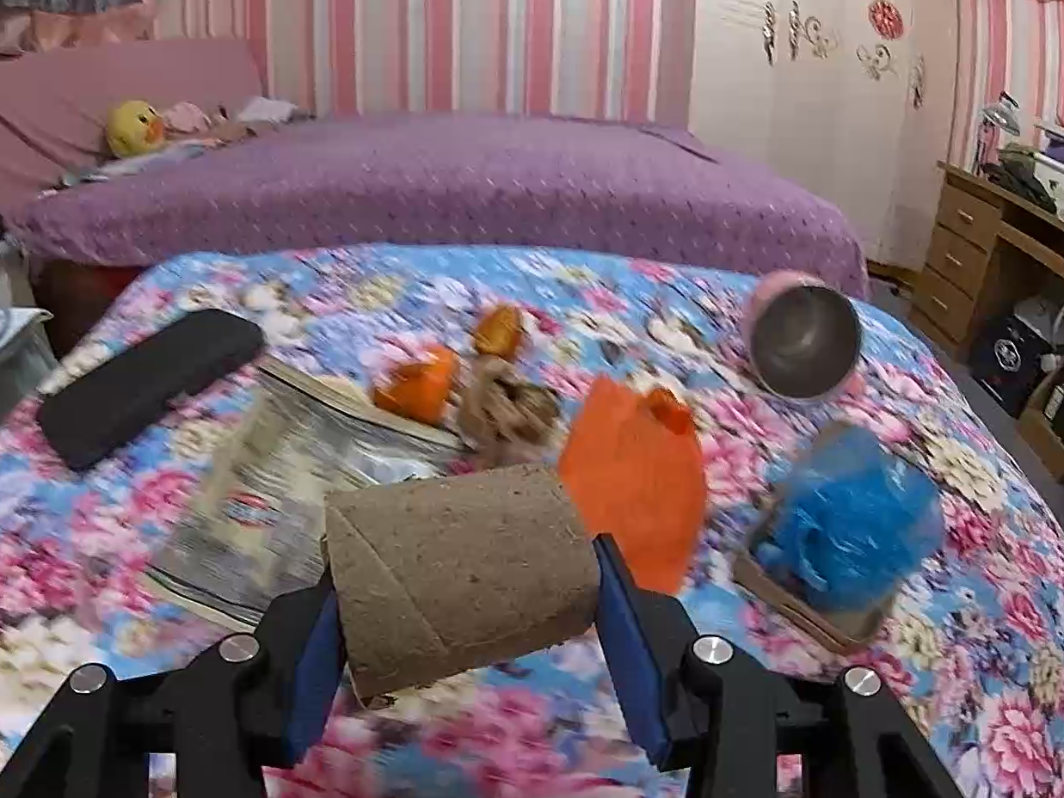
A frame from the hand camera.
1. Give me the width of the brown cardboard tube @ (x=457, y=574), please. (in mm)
Roughly 52mm.
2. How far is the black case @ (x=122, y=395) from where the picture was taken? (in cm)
It's 26.1cm away.
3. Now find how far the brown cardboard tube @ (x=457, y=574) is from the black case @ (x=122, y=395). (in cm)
Around 25.9cm, point to point.
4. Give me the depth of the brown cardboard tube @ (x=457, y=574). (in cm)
It's about 10.2cm away.
